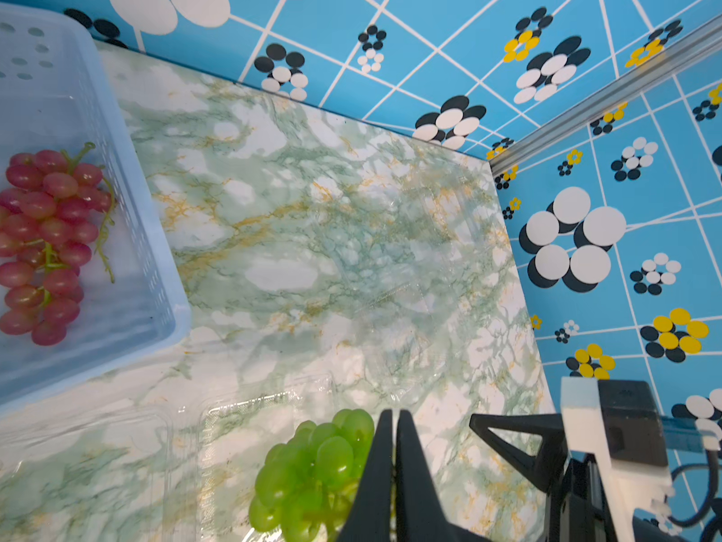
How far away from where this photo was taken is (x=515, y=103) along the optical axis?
0.578 metres

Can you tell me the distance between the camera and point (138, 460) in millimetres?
283

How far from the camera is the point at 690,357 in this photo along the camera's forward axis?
0.507 m

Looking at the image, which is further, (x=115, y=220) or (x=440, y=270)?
(x=440, y=270)

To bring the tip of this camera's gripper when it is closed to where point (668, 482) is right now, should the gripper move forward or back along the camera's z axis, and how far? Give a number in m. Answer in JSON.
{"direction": "forward", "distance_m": 0.052}

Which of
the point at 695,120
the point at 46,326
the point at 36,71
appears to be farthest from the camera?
the point at 695,120

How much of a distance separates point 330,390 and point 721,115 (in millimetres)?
770

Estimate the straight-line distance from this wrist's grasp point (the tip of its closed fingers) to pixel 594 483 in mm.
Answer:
213

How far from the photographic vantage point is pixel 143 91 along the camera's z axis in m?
0.348

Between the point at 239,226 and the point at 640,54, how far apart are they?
0.736 m

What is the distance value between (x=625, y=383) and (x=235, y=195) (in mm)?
398

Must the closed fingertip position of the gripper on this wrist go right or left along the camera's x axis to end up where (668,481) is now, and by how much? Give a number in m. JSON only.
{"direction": "right", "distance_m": 0.151}

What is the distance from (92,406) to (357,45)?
46.9cm

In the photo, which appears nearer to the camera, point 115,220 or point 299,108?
point 115,220

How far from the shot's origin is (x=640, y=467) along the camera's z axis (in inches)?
6.02

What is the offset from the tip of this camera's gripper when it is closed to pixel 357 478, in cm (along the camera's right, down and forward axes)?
(-1.0, 2.2, 1.3)

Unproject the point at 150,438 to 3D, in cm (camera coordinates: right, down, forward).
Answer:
(-18.0, 13.5, 29.0)

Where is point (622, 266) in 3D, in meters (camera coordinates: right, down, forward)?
(0.548, -0.008, 0.584)

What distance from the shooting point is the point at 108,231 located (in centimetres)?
30.2

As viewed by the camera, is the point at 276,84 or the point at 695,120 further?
the point at 695,120

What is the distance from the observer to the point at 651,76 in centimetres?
51.0

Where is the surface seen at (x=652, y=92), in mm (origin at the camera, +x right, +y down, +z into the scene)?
(574, -329, 526)

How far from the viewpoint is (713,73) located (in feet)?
1.494

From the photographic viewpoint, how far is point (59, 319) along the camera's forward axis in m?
0.258

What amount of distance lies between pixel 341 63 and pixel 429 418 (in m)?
0.506

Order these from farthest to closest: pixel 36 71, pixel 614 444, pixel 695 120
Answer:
1. pixel 695 120
2. pixel 36 71
3. pixel 614 444

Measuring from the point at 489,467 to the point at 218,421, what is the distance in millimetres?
431
